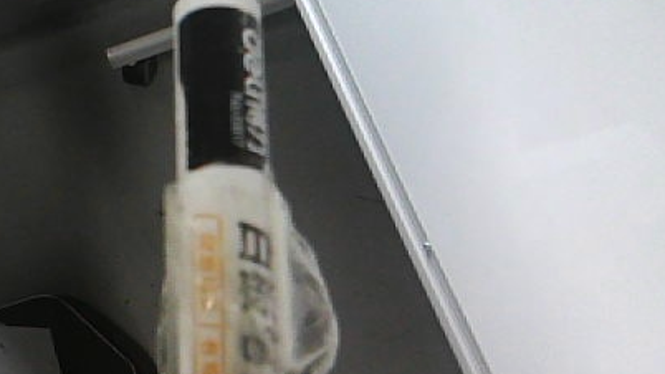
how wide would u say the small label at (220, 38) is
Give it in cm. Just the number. 1.3
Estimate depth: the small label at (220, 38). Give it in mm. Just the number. 131
